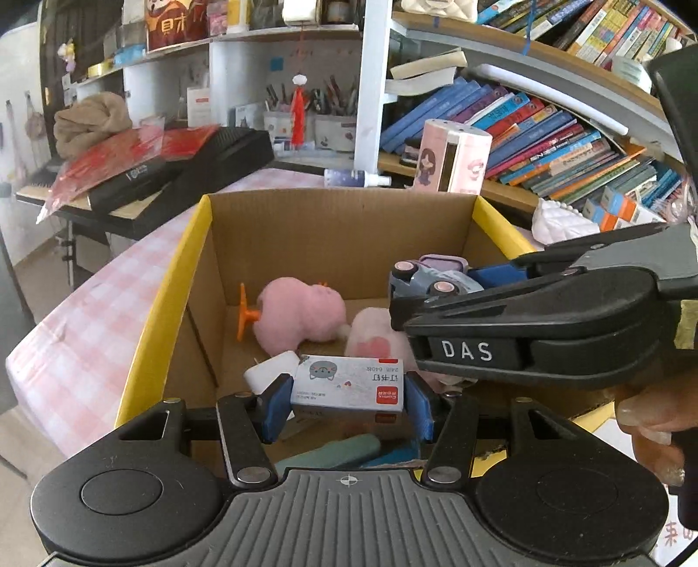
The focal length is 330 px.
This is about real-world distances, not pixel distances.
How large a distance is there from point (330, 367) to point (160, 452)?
0.296ft

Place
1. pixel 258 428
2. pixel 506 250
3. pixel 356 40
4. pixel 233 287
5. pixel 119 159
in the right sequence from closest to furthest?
pixel 258 428 < pixel 506 250 < pixel 233 287 < pixel 119 159 < pixel 356 40

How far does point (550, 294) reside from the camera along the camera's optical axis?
8.5 cm

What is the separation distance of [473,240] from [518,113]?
1.285 feet

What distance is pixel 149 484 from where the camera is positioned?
5.0cm

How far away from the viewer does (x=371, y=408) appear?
127mm

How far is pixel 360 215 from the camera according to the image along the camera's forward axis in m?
0.247

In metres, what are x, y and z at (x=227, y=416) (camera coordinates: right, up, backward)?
(-0.035, -0.033, -0.085)

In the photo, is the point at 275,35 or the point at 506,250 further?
the point at 275,35

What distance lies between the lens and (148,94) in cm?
73.6

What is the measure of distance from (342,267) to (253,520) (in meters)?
0.237

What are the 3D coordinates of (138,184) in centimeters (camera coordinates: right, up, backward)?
(-35.7, 19.6, -43.8)

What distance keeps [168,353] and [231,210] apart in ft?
0.445

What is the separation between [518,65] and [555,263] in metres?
0.556

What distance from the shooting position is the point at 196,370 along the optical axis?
0.179 metres

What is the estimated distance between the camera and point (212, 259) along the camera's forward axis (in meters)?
0.238

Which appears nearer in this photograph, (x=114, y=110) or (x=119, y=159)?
(x=119, y=159)

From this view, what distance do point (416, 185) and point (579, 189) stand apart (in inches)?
15.15

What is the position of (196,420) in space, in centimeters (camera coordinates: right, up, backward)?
(-4.7, -3.6, -8.6)

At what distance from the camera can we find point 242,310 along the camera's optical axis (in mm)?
238

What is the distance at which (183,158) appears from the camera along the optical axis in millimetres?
506

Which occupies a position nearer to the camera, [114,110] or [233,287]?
[233,287]

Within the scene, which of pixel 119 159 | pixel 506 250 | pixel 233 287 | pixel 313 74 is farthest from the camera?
pixel 313 74
